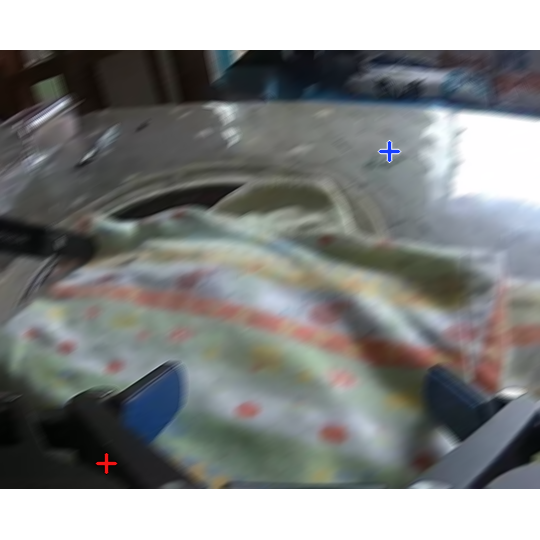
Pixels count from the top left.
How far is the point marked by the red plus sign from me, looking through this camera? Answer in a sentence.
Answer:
It's roughly 6.7 cm from the lens.
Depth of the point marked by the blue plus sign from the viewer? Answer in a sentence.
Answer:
The depth is 36.2 cm.
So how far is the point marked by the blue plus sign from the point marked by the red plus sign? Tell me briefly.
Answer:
Roughly 35.5 cm in a straight line.
